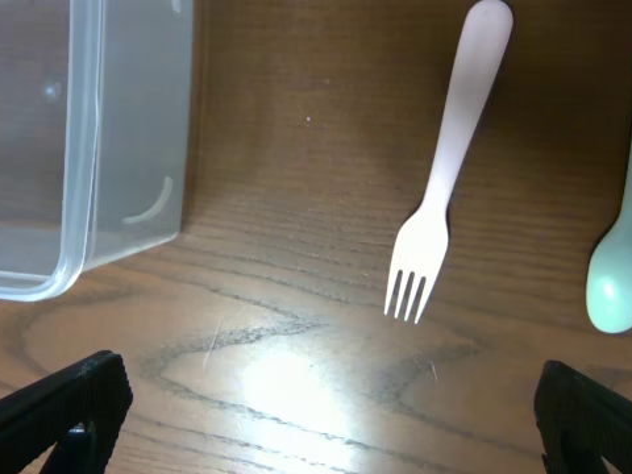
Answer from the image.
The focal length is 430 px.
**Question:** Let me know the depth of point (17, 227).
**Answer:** around 25.8 centimetres

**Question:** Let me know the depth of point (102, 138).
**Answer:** around 14.2 centimetres

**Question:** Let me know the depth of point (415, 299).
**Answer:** around 22.3 centimetres

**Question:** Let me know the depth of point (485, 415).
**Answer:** around 22.2 centimetres

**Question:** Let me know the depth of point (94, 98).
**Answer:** around 13.5 centimetres

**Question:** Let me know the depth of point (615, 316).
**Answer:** around 20.0 centimetres

